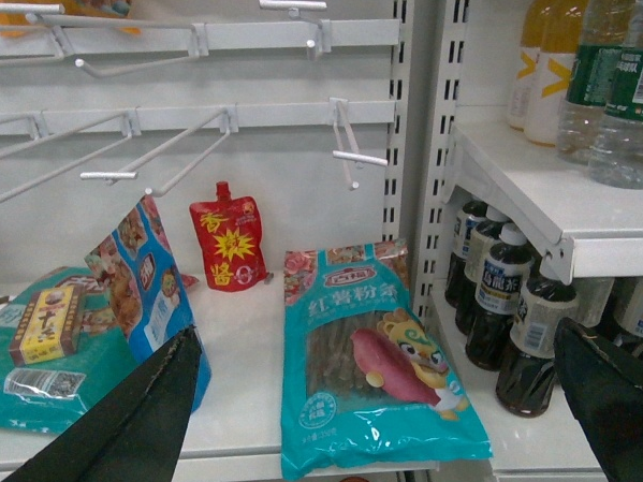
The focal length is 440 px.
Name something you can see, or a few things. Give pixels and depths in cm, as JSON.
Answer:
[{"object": "red pouch", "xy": [232, 237], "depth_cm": 64.7}, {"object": "teal snack bag", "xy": [373, 359], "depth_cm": 47.4}]

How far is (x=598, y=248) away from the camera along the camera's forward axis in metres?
0.314

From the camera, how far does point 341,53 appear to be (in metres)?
0.578

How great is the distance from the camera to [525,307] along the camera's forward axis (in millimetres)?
465

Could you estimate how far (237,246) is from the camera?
25.78 inches

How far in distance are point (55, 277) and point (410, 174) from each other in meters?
0.540

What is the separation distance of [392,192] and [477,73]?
20.9 centimetres

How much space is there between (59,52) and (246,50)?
0.225 meters

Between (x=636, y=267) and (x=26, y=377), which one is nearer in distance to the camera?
(x=636, y=267)

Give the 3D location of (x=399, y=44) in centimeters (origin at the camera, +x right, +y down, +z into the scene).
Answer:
(10.5, -26.6, 58.4)

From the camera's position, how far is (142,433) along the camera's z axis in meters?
0.075

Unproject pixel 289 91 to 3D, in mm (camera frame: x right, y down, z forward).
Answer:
(-44, -203, 594)

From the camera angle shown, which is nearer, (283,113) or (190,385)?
(190,385)

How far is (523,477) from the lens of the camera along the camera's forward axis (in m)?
0.455

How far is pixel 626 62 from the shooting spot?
0.360 metres

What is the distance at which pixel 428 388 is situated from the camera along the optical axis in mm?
447

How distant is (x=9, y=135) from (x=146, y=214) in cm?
32.3

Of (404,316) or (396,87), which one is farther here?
(396,87)
